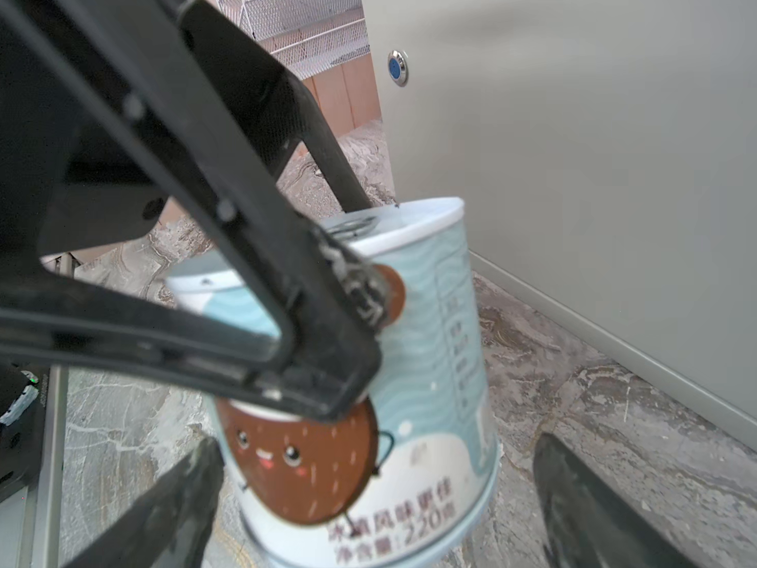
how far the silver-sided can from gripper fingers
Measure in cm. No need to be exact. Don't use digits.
three centimetres
